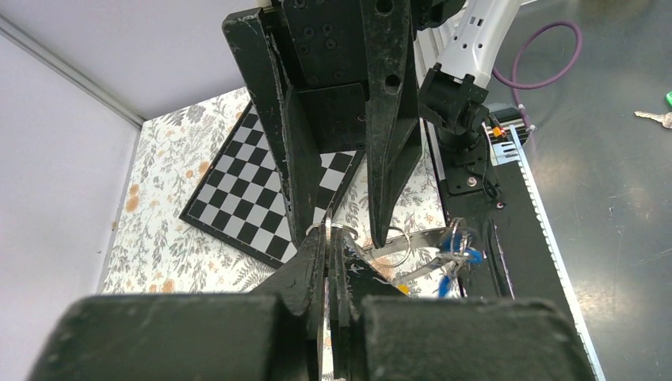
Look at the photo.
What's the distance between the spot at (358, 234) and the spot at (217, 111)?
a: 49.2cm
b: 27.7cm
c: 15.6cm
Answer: a
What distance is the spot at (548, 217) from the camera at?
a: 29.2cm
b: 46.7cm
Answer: b
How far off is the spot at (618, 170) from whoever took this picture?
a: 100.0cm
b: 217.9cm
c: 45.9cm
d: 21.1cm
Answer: c
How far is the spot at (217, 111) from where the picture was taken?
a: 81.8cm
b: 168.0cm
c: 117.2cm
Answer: a
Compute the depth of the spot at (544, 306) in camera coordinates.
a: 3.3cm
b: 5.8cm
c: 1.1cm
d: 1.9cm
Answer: a
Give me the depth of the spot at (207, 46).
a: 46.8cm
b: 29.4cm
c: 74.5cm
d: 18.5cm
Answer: c
